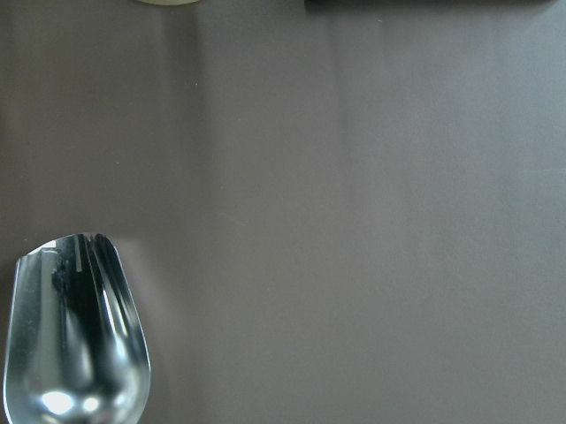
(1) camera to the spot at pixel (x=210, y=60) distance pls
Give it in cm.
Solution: 30.5
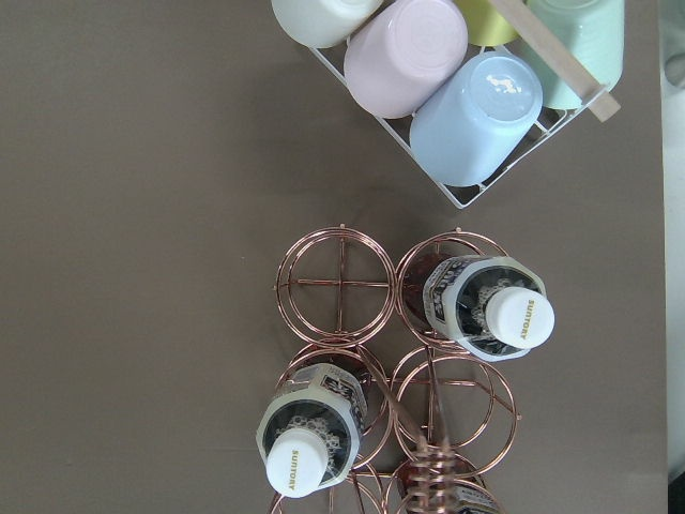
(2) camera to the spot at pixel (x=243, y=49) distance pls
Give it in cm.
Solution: 48.0
